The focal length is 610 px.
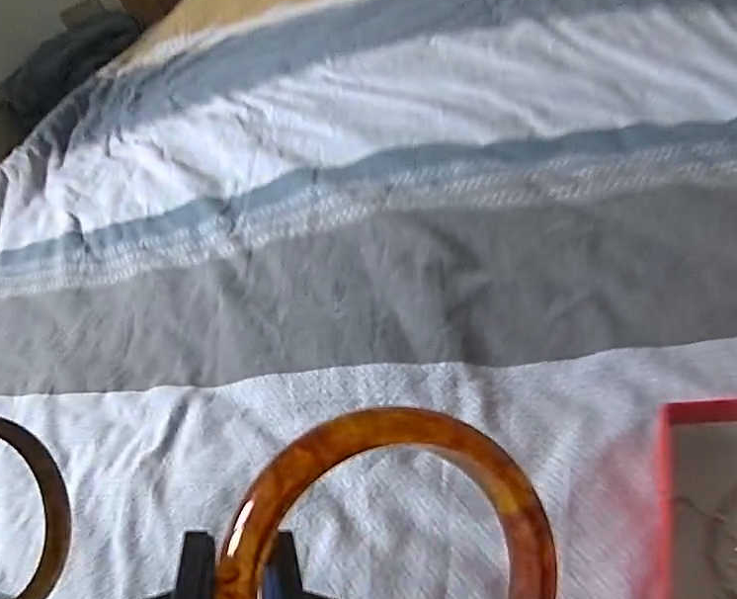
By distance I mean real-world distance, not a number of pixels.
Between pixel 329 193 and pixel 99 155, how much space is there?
0.557 meters

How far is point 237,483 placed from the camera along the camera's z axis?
336 millimetres

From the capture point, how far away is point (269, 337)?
428 mm

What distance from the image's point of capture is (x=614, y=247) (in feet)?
1.301

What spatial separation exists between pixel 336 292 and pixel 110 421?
195 millimetres

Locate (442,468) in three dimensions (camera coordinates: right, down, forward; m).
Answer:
(0.041, 0.087, 0.312)

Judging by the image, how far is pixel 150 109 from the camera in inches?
39.70

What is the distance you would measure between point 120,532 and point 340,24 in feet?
2.985

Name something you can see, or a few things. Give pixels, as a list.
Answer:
- thick amber-orange mottled bangle (530, 546)

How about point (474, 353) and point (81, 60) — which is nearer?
point (474, 353)

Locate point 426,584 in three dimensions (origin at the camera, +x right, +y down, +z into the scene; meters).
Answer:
(0.032, 0.132, 0.264)

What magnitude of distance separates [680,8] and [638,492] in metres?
0.717

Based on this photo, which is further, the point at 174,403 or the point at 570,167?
the point at 570,167

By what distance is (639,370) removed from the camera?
31.9 cm

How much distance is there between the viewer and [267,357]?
41.2 centimetres

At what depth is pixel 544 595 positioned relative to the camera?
0.120m

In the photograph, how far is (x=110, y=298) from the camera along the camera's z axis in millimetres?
555

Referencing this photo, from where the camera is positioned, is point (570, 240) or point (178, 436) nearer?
point (178, 436)
